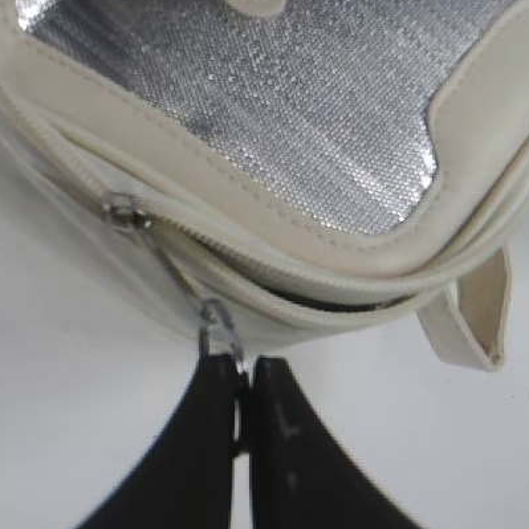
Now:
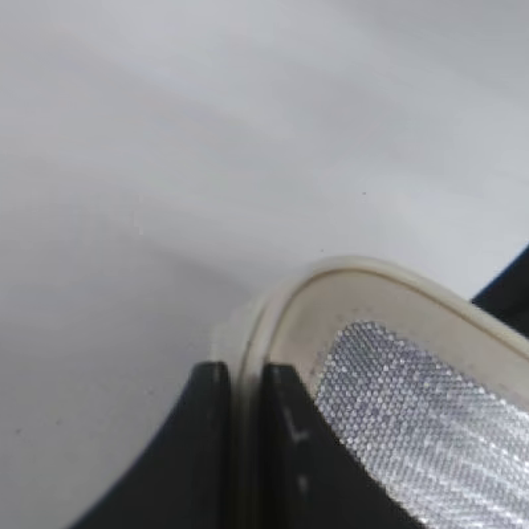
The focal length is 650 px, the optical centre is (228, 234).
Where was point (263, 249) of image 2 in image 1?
out of view
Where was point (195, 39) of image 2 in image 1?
out of view
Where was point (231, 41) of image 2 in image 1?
out of view
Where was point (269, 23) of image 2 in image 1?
out of view
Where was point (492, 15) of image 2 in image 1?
out of view
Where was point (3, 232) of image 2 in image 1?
out of view
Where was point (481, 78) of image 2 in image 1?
out of view
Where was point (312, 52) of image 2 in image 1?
out of view
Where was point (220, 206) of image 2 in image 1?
out of view
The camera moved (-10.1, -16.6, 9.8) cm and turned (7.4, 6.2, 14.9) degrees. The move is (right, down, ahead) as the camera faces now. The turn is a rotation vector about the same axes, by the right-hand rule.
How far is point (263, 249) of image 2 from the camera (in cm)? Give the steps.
Match in image 1: out of view, so can't triangulate
Depth by eye ≈ 27.2 cm
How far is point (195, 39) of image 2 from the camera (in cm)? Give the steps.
Match in image 1: out of view, so can't triangulate
Depth by eye ≈ 32.5 cm
